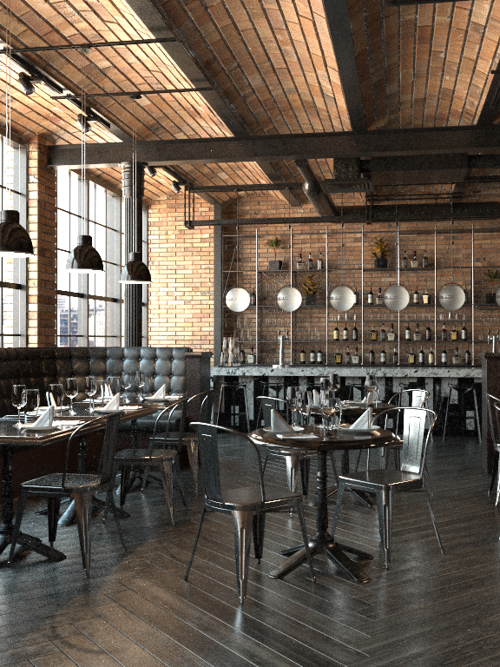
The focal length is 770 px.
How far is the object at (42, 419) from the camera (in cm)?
453.5
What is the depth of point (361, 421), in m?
4.33
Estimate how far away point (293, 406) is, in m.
4.45
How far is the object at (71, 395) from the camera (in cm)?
549.3
